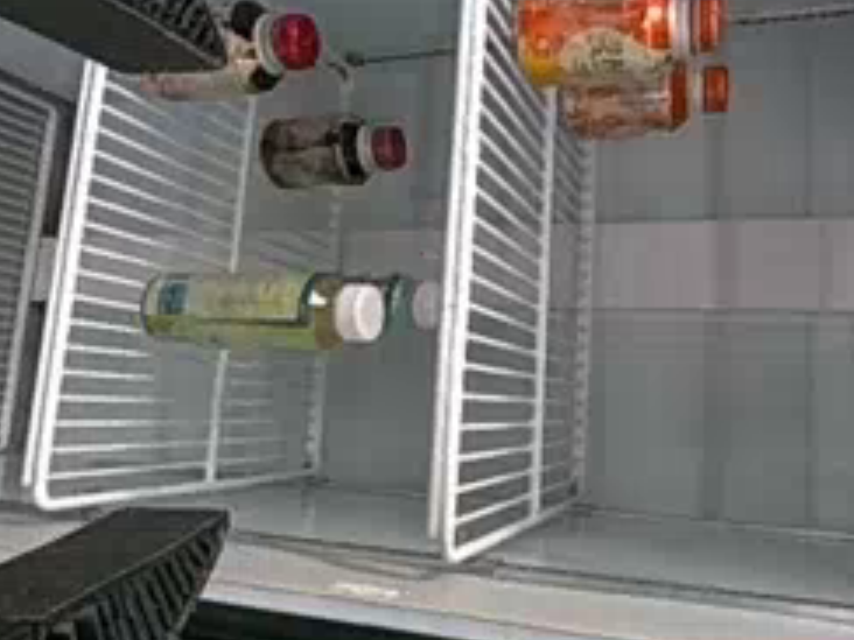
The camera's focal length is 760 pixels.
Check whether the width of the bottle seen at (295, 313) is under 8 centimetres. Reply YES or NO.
YES
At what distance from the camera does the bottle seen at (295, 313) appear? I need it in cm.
roughly 52.3 centimetres
